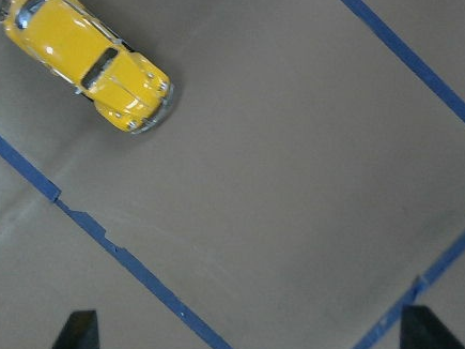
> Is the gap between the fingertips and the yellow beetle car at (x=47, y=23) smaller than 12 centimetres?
No
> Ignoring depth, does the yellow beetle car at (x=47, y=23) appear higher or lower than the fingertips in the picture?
Higher
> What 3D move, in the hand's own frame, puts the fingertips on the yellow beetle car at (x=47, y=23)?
11.2 centimetres left, 11.3 centimetres up, 15.8 centimetres forward
